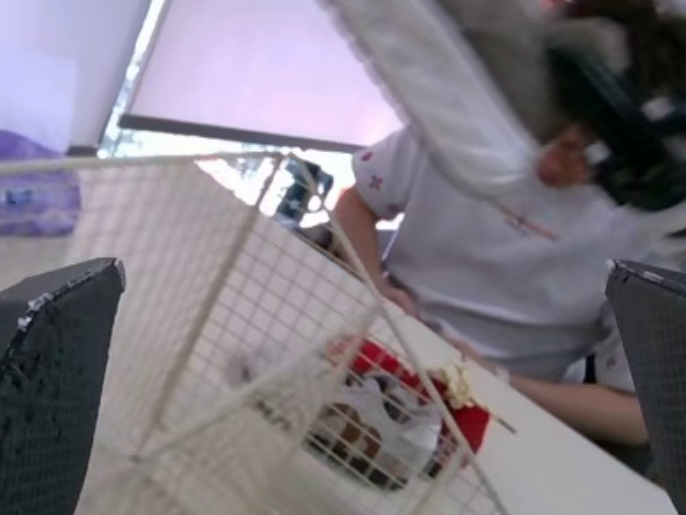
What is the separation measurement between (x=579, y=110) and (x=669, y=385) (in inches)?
10.40

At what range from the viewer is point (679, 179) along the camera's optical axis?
355mm

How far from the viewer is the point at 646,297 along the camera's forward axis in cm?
9.3

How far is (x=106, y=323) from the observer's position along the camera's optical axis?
93 millimetres

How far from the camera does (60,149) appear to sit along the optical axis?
0.594m

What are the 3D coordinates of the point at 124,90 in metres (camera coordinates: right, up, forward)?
(-0.338, 0.258, 1.042)

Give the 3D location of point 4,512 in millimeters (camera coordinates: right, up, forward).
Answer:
(-32, -24, 64)

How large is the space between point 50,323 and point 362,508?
0.456 metres

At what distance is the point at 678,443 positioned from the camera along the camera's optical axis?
0.287 feet

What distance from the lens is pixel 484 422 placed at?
0.574 m

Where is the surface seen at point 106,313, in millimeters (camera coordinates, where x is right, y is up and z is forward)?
(-32, -7, 93)

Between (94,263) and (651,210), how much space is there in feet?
1.121

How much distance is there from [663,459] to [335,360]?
0.945 feet

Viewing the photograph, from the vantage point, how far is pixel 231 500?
1.396ft

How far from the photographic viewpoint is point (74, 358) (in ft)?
0.266

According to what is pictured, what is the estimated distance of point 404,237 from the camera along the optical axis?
118.9 cm

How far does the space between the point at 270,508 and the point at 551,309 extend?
730 mm

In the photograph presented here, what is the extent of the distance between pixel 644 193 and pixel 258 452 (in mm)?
258
